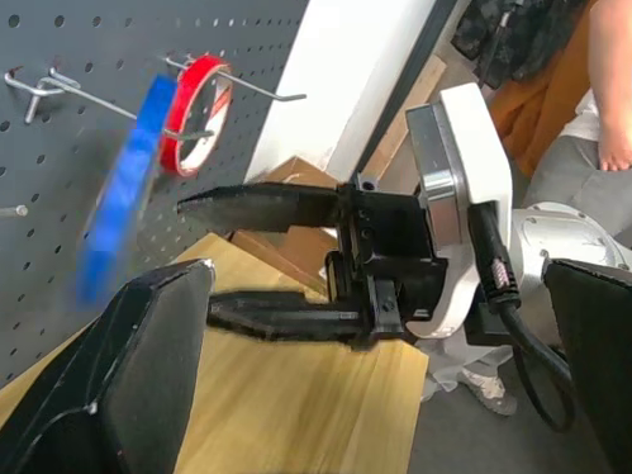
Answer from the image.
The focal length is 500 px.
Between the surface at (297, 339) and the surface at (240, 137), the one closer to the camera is the surface at (297, 339).
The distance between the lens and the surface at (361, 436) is 41 cm.
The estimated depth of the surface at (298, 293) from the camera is 19 cm.
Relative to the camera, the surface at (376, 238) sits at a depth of 20 cm.
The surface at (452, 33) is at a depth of 117 cm.
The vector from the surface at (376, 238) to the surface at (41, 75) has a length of 17 cm.
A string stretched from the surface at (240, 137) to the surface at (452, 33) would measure 86 cm.
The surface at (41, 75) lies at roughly 23 cm from the camera.
